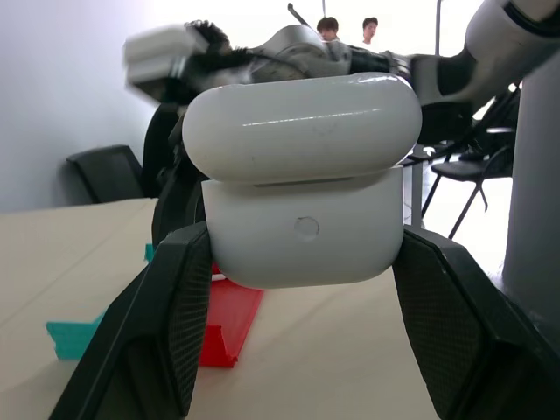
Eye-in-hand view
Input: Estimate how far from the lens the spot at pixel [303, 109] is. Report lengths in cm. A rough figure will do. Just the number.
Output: 7
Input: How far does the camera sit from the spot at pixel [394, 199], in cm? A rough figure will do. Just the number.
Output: 8
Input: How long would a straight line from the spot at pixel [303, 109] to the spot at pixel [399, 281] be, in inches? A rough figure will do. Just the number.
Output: 2
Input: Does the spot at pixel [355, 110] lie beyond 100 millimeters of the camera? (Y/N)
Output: N
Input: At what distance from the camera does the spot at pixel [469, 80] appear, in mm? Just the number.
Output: 293
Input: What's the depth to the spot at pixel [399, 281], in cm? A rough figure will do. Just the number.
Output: 9
